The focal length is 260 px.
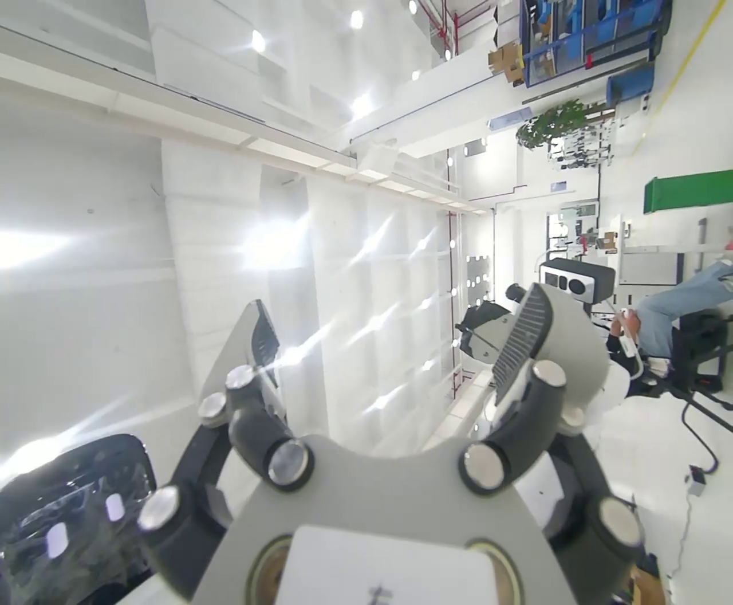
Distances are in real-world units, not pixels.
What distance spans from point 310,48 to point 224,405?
615.8 centimetres

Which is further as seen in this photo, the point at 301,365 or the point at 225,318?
the point at 301,365

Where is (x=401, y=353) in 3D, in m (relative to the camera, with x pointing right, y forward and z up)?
(0.315, 6.117, -1.689)

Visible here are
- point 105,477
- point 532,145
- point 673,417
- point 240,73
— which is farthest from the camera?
point 532,145

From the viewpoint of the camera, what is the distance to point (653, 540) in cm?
272.3

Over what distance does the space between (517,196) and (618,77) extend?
3.123 meters

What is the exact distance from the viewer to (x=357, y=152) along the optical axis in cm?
566.8

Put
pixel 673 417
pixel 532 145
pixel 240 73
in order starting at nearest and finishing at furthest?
pixel 673 417, pixel 240 73, pixel 532 145

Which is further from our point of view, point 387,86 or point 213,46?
point 387,86

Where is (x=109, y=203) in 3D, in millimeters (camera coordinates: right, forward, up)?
(-3837, 3502, 1083)

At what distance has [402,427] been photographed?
597.0 centimetres

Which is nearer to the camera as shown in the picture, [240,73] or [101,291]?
[101,291]

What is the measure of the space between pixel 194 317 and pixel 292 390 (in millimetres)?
2081

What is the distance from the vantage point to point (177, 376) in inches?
153.36

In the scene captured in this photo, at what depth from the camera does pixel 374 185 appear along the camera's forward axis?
241.29 inches

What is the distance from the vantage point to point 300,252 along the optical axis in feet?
16.641

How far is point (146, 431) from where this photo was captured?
364.4 cm

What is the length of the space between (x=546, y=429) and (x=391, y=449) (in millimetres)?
6704

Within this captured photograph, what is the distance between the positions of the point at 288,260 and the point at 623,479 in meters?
6.295

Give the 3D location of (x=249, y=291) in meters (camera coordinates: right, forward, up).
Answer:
(-2.459, 4.507, -0.155)

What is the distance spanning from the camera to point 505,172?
6831 mm

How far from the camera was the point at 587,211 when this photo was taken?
225.35 inches

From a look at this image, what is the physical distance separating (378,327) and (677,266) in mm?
4534
